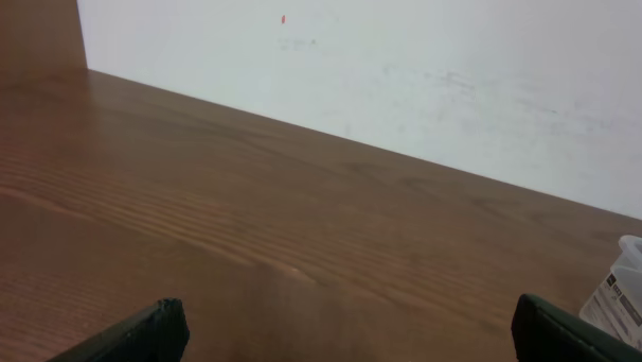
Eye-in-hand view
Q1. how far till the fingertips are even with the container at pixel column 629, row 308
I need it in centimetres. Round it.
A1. 15 centimeters.

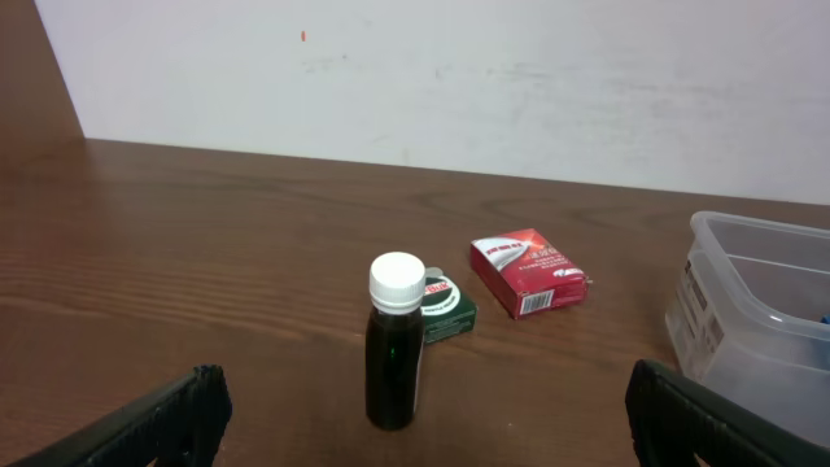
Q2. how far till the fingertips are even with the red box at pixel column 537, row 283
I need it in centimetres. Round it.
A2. 22 centimeters.

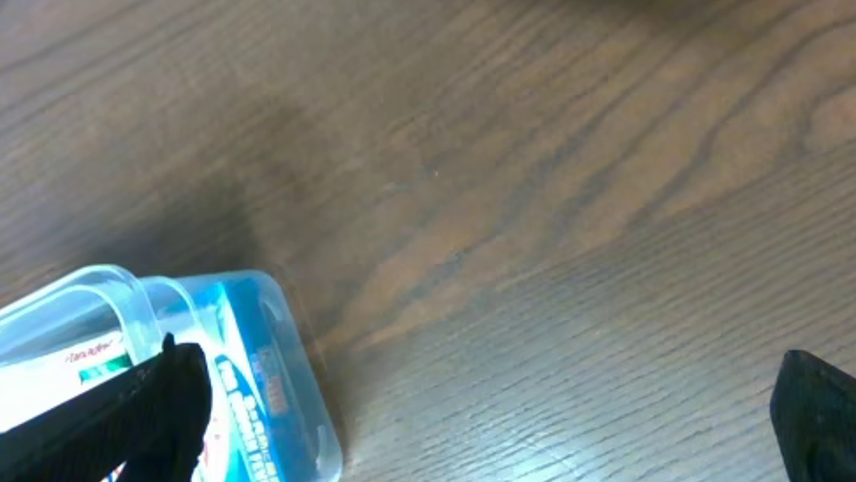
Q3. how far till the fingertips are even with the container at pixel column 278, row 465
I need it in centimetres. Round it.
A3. 10 centimeters.

